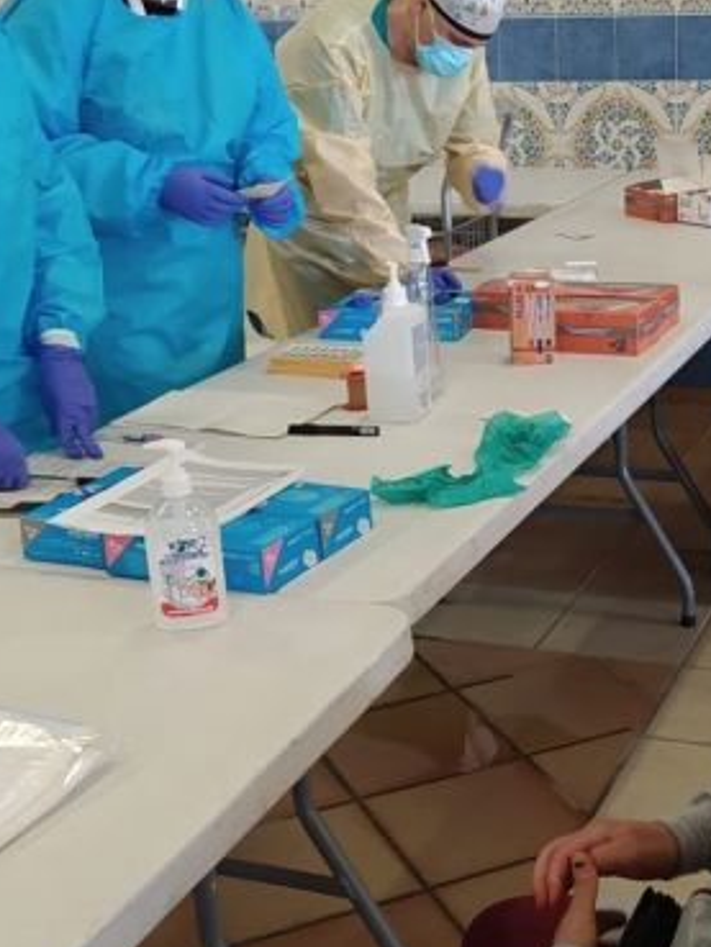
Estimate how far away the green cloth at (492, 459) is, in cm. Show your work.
Edges: (386, 505), (559, 413)
Actual size across the view ≈ 24.1 cm
Size in pixels = √((559 − 386)² + (505 − 413)²) = 196 px
Focal length ≈ 1550 px
Distance = focal length × actual size ÷ size in pixels = 1550 × 24.1 ÷ 196 = 190.6 cm
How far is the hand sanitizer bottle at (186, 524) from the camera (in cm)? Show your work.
Edges: (173, 443), (191, 626)
Actual size across the view ≈ 17.6 cm
Size in pixels = √((191 − 173)² + (626 − 443)²) = 184 px
Distance = focal length × actual size ÷ size in pixels = 1550 × 17.6 ÷ 184 = 148.3 cm
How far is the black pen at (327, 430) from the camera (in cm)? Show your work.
Edges: (287, 428), (380, 430)
Actual size across the view ≈ 12.6 cm
Size in pixels = √((380 − 287)² + (430 − 428)²) = 93 px
Distance = focal length × actual size ÷ size in pixels = 1550 × 12.6 ÷ 93 = 210.0 cm
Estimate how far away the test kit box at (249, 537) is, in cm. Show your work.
Edges: (24, 555), (373, 524)
Actual size across the view ≈ 37.3 cm
Size in pixels = √((373 − 24)² + (555 − 524)²) = 350 px
Distance = focal length × actual size ÷ size in pixels = 1550 × 37.3 ÷ 350 = 165.2 cm
